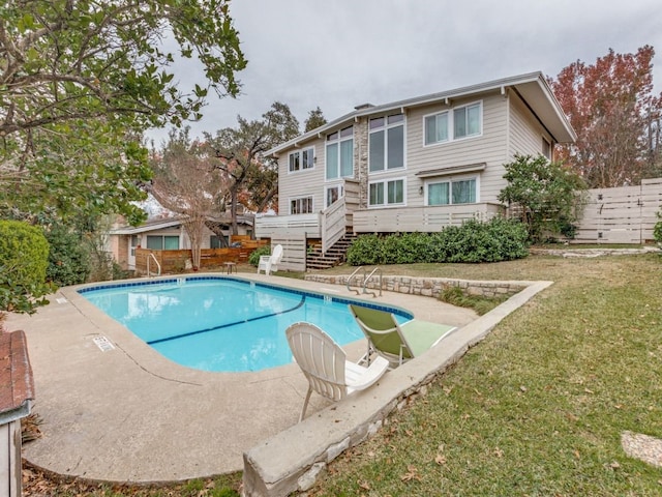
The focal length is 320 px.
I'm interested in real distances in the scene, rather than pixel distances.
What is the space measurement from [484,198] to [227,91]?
39.9ft

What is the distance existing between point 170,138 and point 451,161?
1848 centimetres

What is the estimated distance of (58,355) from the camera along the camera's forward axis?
16.0ft

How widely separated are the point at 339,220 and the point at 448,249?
17.6 ft

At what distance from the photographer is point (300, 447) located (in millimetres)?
2254

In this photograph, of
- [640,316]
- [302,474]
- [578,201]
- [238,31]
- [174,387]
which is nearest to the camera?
[302,474]

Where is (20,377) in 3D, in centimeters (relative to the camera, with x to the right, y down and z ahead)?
(-192, 79, 199)

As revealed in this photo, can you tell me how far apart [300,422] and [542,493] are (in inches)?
65.9

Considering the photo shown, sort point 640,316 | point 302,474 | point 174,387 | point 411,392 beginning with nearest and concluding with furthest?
point 302,474, point 411,392, point 174,387, point 640,316

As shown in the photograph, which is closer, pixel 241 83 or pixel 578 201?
pixel 241 83

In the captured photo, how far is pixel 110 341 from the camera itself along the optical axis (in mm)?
5562

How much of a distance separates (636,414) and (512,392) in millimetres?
940

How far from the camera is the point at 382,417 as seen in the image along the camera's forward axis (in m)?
2.79

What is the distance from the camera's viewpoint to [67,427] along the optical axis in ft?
9.93

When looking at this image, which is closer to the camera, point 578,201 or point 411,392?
point 411,392

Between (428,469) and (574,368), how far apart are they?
2.39m

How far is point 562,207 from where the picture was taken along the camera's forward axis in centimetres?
1162

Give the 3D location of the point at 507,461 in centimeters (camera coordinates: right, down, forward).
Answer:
(127, 153, 231)

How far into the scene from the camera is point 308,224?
15.0m

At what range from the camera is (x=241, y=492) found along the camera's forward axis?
2.19 m

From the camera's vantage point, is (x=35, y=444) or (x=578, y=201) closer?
(x=35, y=444)

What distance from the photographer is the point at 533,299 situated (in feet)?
19.5

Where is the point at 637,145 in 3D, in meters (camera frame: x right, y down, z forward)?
(19.54, -6.56, 20.52)
